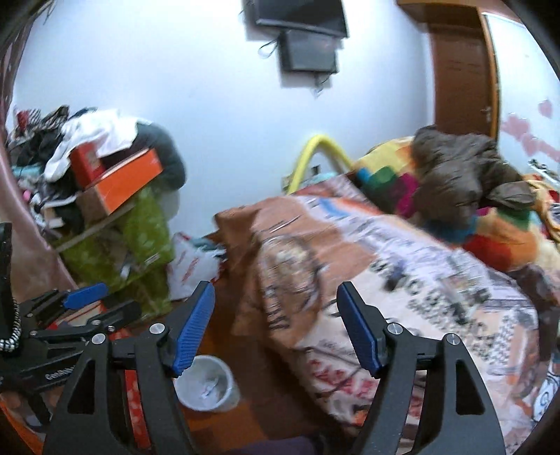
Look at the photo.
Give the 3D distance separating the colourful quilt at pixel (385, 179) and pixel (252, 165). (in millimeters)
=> around 765 mm
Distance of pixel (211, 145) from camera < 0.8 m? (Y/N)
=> N
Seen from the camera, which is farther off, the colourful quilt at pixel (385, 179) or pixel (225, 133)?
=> pixel (225, 133)
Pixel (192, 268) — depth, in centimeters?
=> around 95.3 cm
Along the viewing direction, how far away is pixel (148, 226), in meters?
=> around 0.633 m
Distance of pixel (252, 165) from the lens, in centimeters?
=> around 122.5 cm
